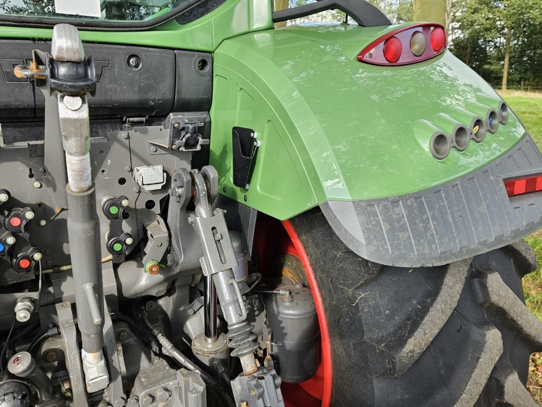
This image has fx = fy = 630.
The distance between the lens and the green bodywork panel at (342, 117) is 154.3 cm.
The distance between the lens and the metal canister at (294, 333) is 183.6 cm.
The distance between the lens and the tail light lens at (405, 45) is 171.3 cm.
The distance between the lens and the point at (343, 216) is 144.0 cm.
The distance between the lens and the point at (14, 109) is 169.2 cm.
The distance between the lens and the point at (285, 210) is 160.1 cm.
